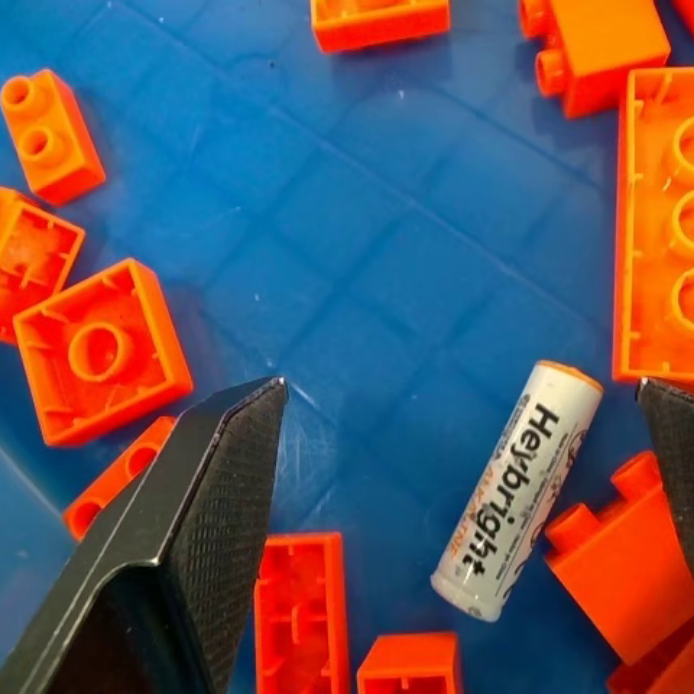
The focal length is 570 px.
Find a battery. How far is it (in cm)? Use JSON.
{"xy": [500, 527], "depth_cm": 11.1}
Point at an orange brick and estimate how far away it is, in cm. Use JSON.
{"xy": [51, 136], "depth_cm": 14.5}
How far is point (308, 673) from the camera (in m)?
0.11
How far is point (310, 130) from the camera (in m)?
0.14
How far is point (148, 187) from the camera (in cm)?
14.9
